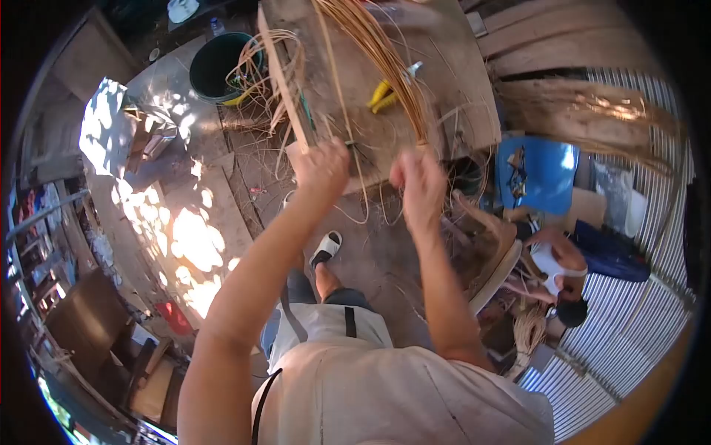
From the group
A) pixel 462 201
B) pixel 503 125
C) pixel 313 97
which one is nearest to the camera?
pixel 313 97

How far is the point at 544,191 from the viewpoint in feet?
4.20

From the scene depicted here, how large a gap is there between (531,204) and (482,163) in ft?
2.63

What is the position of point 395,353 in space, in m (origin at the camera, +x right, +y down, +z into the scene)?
(0.061, 0.181, 0.317)

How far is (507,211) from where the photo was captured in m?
1.62

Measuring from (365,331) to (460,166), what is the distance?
1.31 meters

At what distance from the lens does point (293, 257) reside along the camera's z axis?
27.1 centimetres

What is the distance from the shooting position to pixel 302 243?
0.28 metres

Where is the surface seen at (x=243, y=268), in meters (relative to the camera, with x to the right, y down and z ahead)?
(-0.125, 0.035, 0.231)

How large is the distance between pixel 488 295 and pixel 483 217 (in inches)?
13.97

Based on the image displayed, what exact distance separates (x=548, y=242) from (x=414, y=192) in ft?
5.08

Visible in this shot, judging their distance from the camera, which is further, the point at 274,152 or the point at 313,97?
the point at 274,152

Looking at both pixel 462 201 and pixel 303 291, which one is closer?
pixel 303 291

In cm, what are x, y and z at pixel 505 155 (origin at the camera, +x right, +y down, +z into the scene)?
(98.2, -53.3, 118.7)

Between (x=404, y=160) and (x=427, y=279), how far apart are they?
0.617 ft

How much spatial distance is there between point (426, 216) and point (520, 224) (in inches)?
54.01

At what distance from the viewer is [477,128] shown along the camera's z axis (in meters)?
0.46

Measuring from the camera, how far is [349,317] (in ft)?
1.80

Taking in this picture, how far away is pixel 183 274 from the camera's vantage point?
1125 mm

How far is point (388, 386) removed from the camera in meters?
0.24

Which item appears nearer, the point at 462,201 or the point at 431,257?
the point at 431,257

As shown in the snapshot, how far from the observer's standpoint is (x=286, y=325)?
521 millimetres

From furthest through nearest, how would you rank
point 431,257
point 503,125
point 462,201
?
1. point 503,125
2. point 462,201
3. point 431,257
